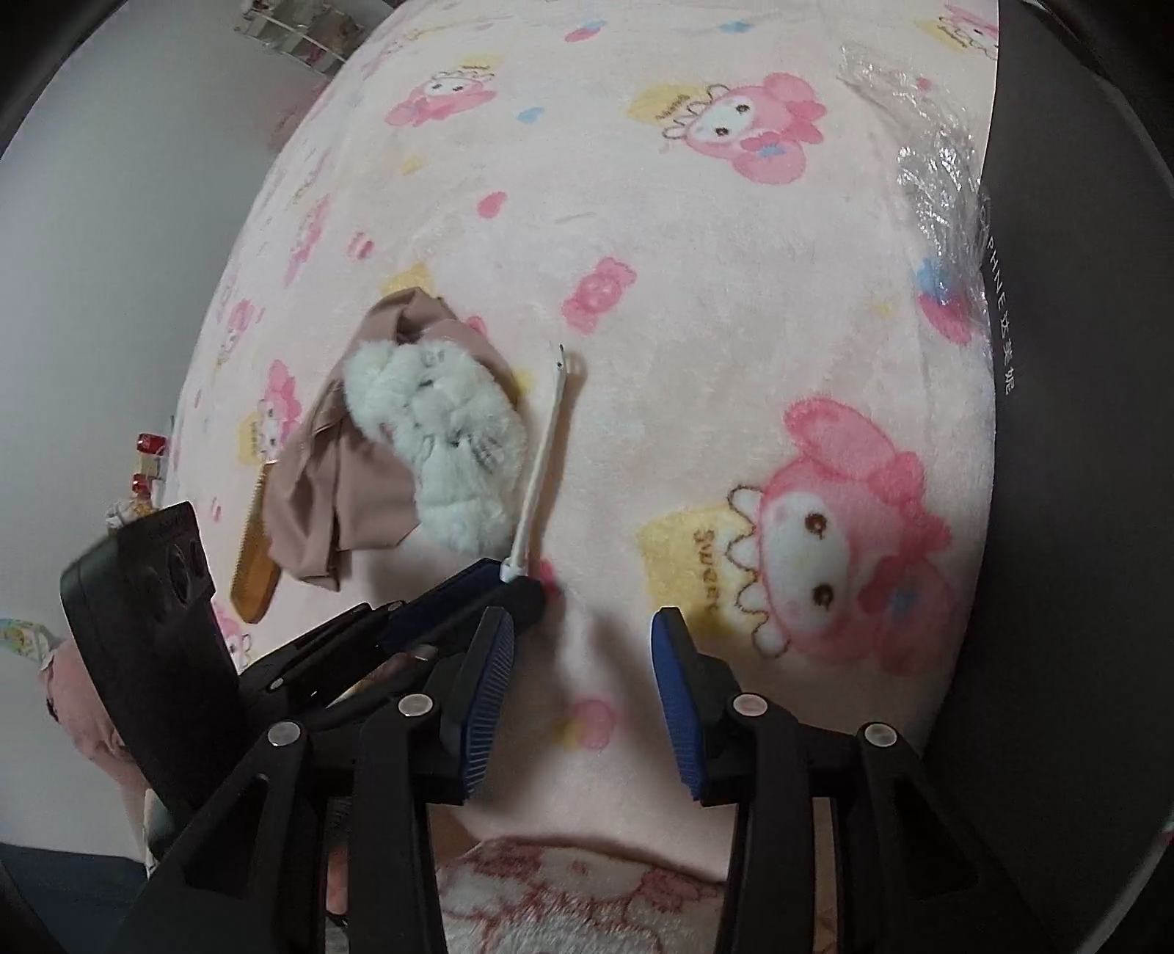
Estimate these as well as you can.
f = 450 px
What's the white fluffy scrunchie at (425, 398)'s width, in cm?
5 cm
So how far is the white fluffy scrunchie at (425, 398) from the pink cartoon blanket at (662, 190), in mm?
129 mm
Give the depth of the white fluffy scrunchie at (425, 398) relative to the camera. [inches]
6 in
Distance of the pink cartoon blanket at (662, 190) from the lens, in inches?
6 in
